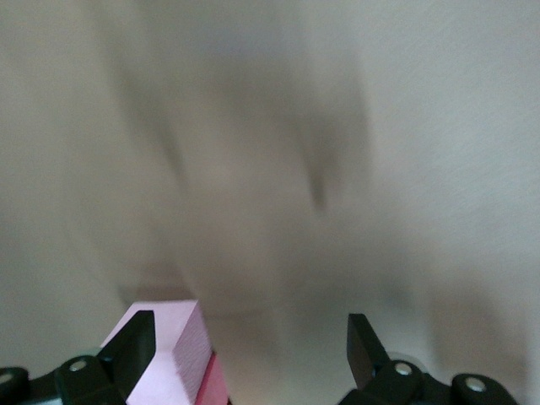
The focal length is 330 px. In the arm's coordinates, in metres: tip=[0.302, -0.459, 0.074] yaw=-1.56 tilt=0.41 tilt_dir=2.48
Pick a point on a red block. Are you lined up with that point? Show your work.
Red block: at (217, 385)
Going straight down, the gripper lands at: (287, 248)
Gap right in the image ≈ -0.063 m
Gap up in the image ≈ -0.142 m
Image right, in the arm's axes = (cos(yaw), sin(yaw)) = (cos(-1.56), sin(-1.56)) = (0.011, -1.000)
Image up, in the arm's axes = (-sin(yaw), cos(yaw)) = (1.000, 0.011)
Move = gap right * image right + gap up * image up = -0.063 * (0.011, -1.000) + (-0.142) * (1.000, 0.011) = (-0.143, 0.061) m
New position = tip + move = (0.302, -0.459) + (-0.143, 0.061) = (0.159, -0.398) m
Length of the move = sqrt((-0.143)^2 + 0.061^2) = 0.155 m
Lined up (within 0.02 m)? 0.155 >= 0.02, so no
